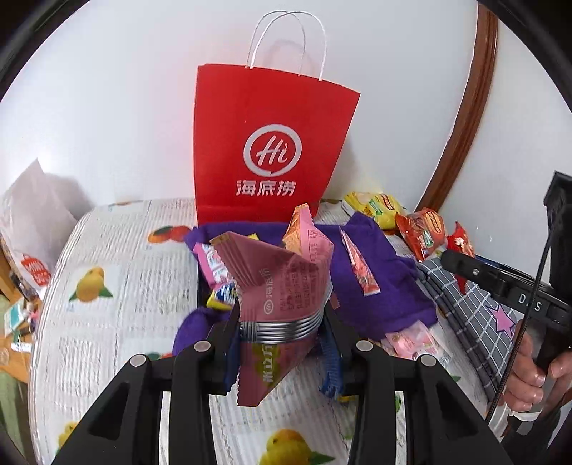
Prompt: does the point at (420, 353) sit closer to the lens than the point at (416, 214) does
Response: Yes.

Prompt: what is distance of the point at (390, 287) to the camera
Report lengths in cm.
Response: 33.7 cm.

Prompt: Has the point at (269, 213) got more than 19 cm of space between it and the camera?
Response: Yes.

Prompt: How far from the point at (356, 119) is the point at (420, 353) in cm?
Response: 46.2 cm.

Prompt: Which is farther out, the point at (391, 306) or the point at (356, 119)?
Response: The point at (356, 119).

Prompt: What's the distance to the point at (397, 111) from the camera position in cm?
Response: 39.9 cm.

